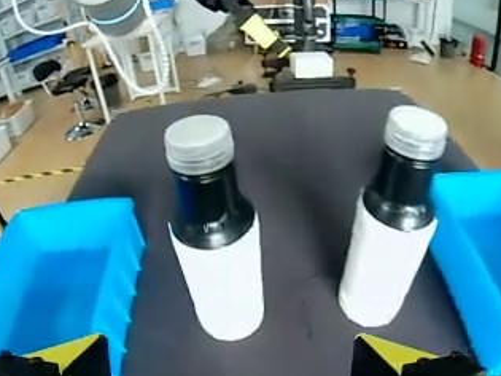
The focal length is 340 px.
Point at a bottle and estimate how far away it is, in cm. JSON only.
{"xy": [393, 228], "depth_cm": 21.3}
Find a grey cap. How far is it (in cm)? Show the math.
Pixel: (198, 141)
Opposite edges: (166, 153), (231, 136)
Size in the image = √((231 - 166)² + (153 - 136)²) = 67 px
Real size ≈ 3.7 cm
Distance from the camera = focal length · real size / size in the image = 340 · 3.7 / 67 = 18.8 cm
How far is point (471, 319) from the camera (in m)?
0.27
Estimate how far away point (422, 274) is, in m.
0.33
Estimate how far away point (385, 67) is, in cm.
291.8
